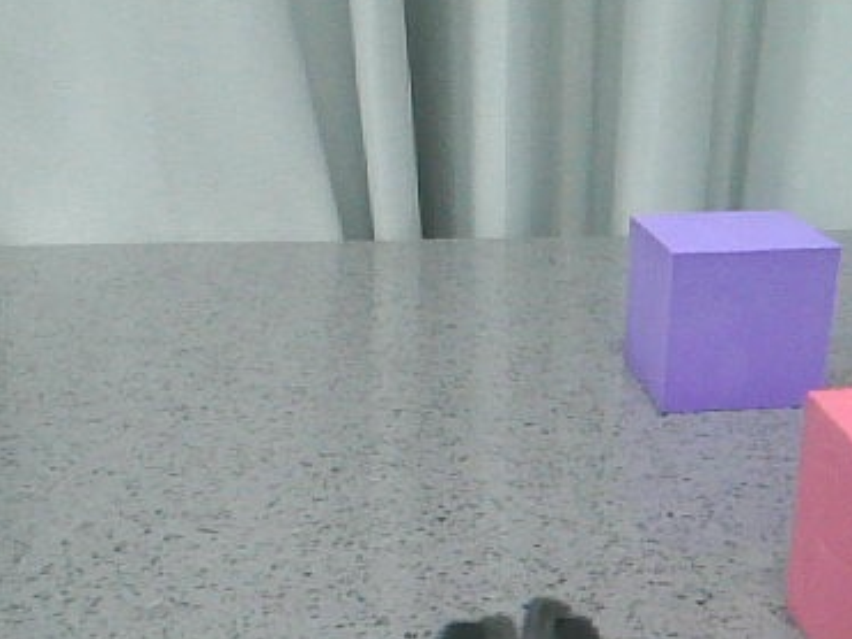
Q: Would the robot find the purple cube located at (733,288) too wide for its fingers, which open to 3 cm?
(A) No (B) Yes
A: (B)
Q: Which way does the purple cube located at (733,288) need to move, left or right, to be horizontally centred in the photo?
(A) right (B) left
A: (B)
